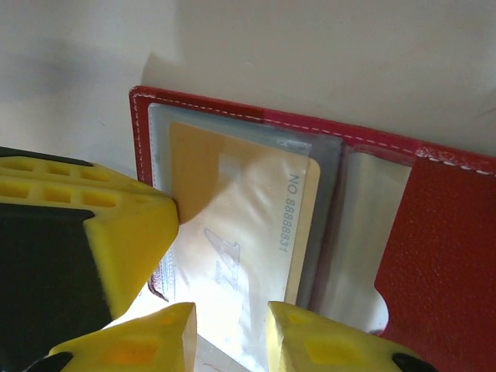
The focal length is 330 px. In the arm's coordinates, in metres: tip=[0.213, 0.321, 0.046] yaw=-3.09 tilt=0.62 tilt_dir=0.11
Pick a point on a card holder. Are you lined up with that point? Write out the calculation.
Card holder: pixel (409, 201)
Spot straight below the gripper: (266, 280)
Error right in the image ≈ 0.033 m
Error up in the image ≈ 0.035 m
Image right, in the arm's axes = (cos(yaw), sin(yaw)) = (cos(-3.09), sin(-3.09)) = (-0.999, -0.052)
Image up, in the arm's axes = (-sin(yaw), cos(yaw)) = (0.052, -0.999)
Move = error right × image right + error up × image up = 0.033 × (-0.999, -0.052) + 0.035 × (0.052, -0.999) = (-0.031, -0.037) m
Goal = tip + move = (0.213, 0.321) + (-0.031, -0.037) = (0.182, 0.284) m
Length of the move = √((-0.031)² + (-0.037)²) = 0.048 m
Lined up (within 0.02 m)? 0.048 ≥ 0.02, so no
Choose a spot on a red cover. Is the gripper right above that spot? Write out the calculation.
Red cover: pixel (435, 282)
Spot straight below the gripper: (266, 280)
Error right in the image ≈ 0.044 m
Error up in the image ≈ 0.017 m
Image right, in the arm's axes = (cos(yaw), sin(yaw)) = (cos(-3.09), sin(-3.09)) = (-0.999, -0.052)
Image up, in the arm's axes = (-sin(yaw), cos(yaw)) = (0.052, -0.999)
Move = error right × image right + error up × image up = 0.044 × (-0.999, -0.052) + 0.017 × (0.052, -0.999) = (-0.043, -0.019) m
Goal = tip + move = (0.213, 0.321) + (-0.043, -0.019) = (0.170, 0.302) m
Length of the move = √((-0.043)² + (-0.019)²) = 0.047 m
Lined up (within 0.02 m)? 0.047 ≥ 0.02, so no
